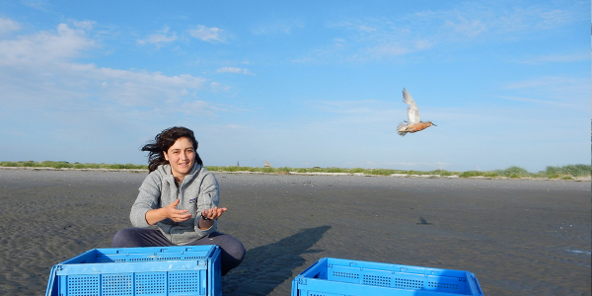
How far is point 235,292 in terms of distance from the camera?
13.1 feet

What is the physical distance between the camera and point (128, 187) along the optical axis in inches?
657

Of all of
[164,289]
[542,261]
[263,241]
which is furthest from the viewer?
[263,241]

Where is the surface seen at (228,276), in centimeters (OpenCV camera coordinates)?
(-78, 149, 454)

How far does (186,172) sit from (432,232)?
19.1ft

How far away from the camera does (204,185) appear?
4016mm

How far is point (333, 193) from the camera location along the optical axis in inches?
641

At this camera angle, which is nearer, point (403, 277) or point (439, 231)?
point (403, 277)

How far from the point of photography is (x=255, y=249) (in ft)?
20.2

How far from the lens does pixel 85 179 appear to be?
2112cm

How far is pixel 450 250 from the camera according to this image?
641 cm

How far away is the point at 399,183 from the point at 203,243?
2290 centimetres

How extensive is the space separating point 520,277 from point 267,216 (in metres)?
5.92

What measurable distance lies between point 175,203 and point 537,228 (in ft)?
27.7

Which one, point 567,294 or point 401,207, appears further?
point 401,207

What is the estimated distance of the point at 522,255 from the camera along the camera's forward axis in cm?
612

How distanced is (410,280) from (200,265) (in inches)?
61.6

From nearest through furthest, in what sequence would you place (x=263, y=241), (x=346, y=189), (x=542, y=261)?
1. (x=542, y=261)
2. (x=263, y=241)
3. (x=346, y=189)

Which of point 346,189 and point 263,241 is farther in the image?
point 346,189

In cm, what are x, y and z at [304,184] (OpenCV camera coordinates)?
(47, 201, 2189)

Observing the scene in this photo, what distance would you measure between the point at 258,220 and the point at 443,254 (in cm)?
431

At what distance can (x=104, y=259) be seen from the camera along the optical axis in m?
3.36

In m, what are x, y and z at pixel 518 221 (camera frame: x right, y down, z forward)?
(5.49, 1.81, 9.66)
